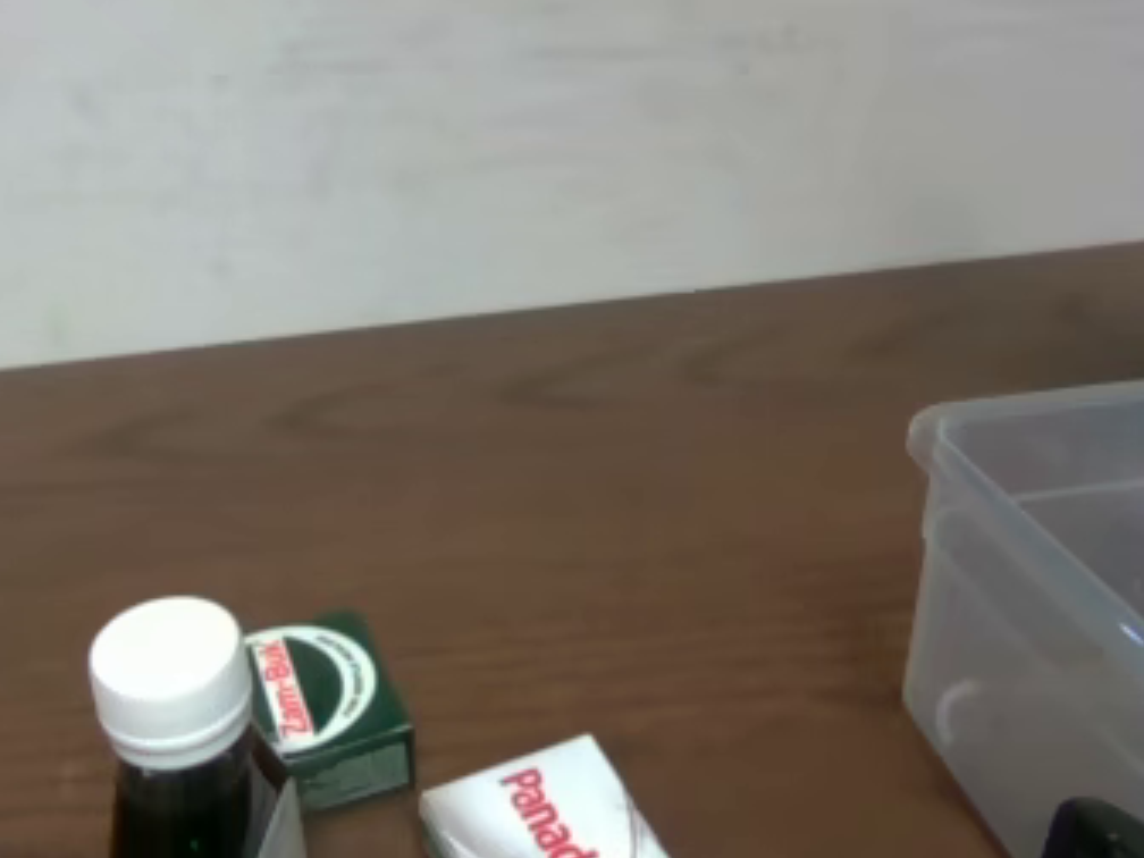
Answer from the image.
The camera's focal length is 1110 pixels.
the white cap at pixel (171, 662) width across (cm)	3
